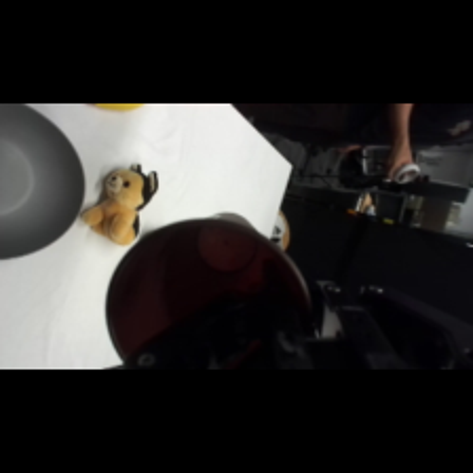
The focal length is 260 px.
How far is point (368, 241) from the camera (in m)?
2.144
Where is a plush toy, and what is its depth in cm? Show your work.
Location: (129, 193)
Opposite edges: (104, 234), (140, 170)
Size in the image = √((140 − 104)² + (234 − 170)²) = 73 px
Real size ≈ 11.5 cm
Depth = focal length × real size ÷ size in the image = 260 × 11.5 ÷ 73 = 41.0 cm
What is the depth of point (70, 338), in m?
0.428
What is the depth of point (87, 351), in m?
0.457
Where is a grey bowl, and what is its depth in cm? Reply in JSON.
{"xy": [41, 174], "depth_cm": 33.6}
